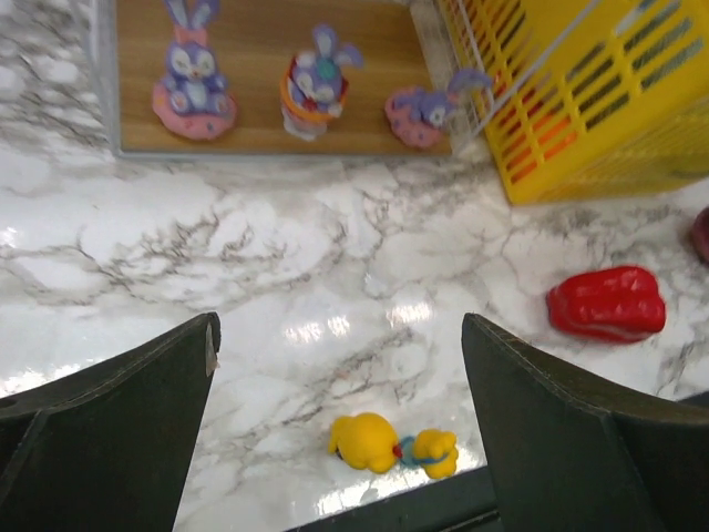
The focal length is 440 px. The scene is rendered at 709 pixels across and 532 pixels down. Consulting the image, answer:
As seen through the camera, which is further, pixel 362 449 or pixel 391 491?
pixel 391 491

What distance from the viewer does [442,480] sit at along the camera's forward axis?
33.1 cm

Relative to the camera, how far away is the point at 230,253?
1.089ft

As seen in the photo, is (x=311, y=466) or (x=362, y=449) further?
(x=311, y=466)

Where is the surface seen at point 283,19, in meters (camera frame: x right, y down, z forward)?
(-0.071, -0.240, 0.410)

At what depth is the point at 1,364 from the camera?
0.860 ft

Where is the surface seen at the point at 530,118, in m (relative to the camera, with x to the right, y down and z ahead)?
(0.157, -0.139, 0.392)

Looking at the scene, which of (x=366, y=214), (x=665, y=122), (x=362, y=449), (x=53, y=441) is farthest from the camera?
(x=366, y=214)

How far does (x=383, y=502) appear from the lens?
1.023 ft

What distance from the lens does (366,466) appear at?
26.6 centimetres

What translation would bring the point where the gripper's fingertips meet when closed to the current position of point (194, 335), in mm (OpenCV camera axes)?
(-42, 0, -20)

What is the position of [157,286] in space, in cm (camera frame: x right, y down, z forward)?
(-14.2, 1.1, 30.6)

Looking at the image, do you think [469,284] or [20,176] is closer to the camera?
[20,176]

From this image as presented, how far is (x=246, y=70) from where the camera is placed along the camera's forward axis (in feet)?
1.24

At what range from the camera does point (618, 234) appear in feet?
1.59

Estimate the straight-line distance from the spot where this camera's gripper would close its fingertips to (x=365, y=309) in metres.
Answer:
0.20

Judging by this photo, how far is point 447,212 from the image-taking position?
414 millimetres

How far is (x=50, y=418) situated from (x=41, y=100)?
1.148 ft

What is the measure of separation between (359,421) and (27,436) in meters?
0.23

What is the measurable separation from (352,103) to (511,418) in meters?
0.36

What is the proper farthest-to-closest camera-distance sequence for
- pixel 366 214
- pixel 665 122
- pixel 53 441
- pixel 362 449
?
pixel 366 214 > pixel 665 122 > pixel 362 449 > pixel 53 441

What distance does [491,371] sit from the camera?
0.12 meters

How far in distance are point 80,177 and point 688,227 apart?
653 mm

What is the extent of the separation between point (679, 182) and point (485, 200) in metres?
0.24

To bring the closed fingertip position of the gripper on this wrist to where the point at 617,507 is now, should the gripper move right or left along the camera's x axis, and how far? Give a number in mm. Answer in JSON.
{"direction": "right", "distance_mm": 45}

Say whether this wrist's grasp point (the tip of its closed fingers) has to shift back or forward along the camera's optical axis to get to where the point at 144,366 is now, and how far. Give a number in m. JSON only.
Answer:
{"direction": "back", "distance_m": 0.050}

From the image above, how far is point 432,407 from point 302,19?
1.241 ft
